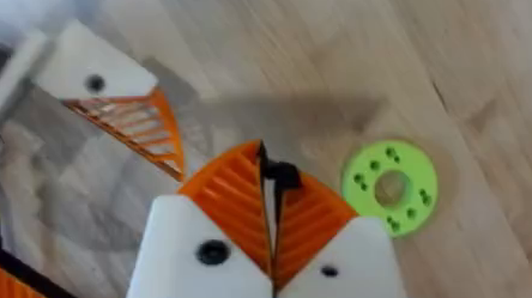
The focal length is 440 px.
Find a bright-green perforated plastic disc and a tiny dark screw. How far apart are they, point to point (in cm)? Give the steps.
Bright-green perforated plastic disc: pixel (392, 154), depth ≈ 40.8 cm
Tiny dark screw: pixel (213, 251), depth ≈ 14.3 cm
Gap in the image plane ≈ 13.7 cm
Depth gap = 40.8 - 14.3 = 26.5 cm
Straight-line distance = √(gap in the image plane² + depth gap²) = √(13.7² + 26.5²) = 29.8 cm
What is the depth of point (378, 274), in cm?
14.3
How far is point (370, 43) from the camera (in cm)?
41.0
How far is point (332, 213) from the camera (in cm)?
17.3
